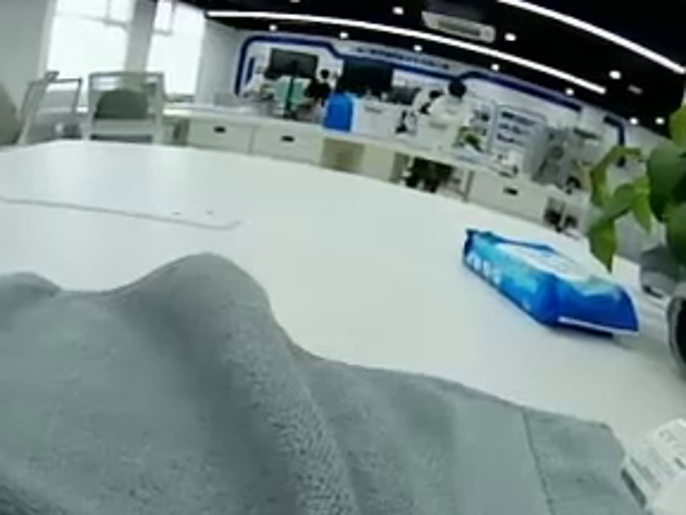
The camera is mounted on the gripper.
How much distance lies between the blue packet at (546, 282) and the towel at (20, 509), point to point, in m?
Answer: Close to 0.381 m.
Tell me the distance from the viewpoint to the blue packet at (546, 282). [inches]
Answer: Estimated at 15.2 in.
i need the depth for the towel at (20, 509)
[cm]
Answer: About 10.8 cm.
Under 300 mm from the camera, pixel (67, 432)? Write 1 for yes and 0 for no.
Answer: 1
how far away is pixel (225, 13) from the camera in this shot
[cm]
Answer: Somewhere near 595.7 cm.
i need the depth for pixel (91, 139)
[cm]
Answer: Roughly 242.3 cm.
